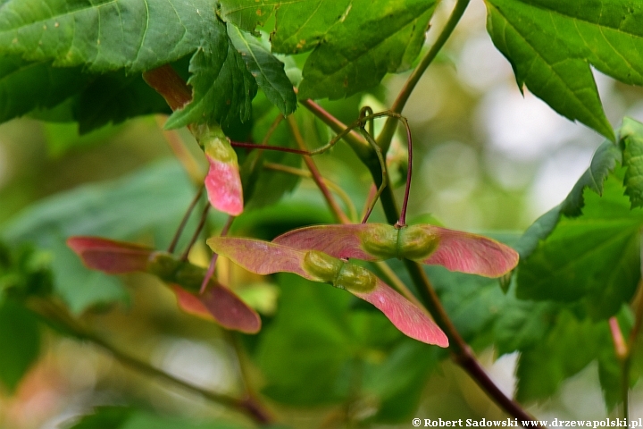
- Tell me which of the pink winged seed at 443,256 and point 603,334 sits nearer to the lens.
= pink winged seed at 443,256
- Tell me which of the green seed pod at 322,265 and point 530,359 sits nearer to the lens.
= green seed pod at 322,265
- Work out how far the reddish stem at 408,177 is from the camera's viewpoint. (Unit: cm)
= 16.6
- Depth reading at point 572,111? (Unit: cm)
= 17.1
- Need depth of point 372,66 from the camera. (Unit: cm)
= 17.4
